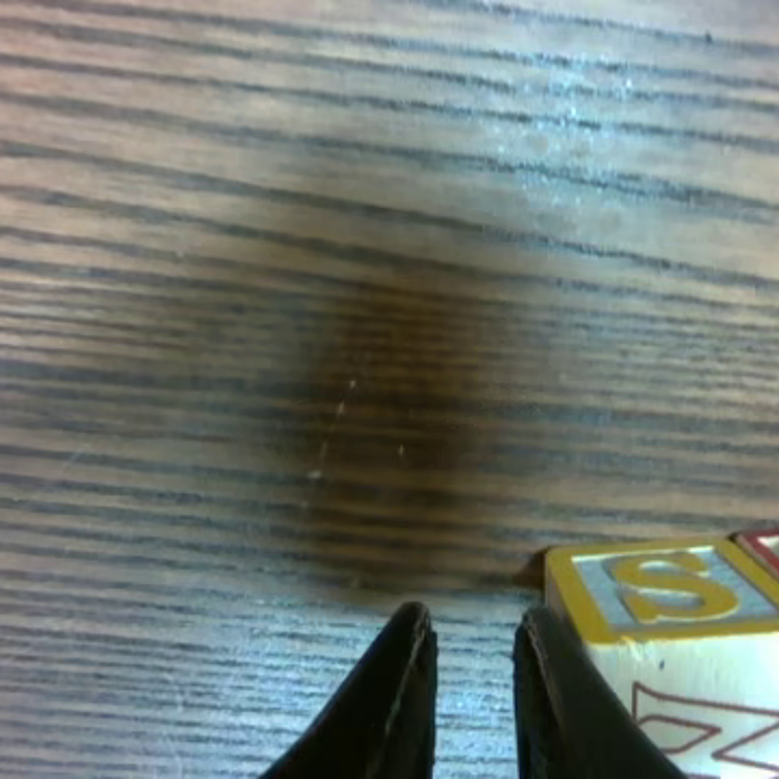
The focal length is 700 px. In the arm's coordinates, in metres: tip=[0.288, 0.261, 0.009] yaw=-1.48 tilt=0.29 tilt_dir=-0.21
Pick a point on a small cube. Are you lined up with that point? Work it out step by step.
Small cube: at (702, 637)
Where the gripper would land: (462, 592)
Offset right in the image: about 0.027 m
Offset up in the image: about 0.008 m, after correcting for the viewing angle (in raw pixels, the point is below the landing spot)
Image right, in the arm's axes = (cos(yaw), sin(yaw)) = (cos(-1.48), sin(-1.48)) = (0.091, -0.996)
Image up, in the arm's axes = (-sin(yaw), cos(yaw)) = (0.996, 0.091)
Move = offset right * image right + offset up * image up = 0.027 * (0.091, -0.996) + 0.008 * (0.996, 0.091) = (0.010, -0.026) m
Goal = tip + move = (0.288, 0.261) + (0.010, -0.026) = (0.298, 0.235) m
Distance to move = sqrt(0.010^2 + (-0.026)^2) = 0.028 m
Lined up (within 0.02 m)? 0.028 >= 0.02, so no
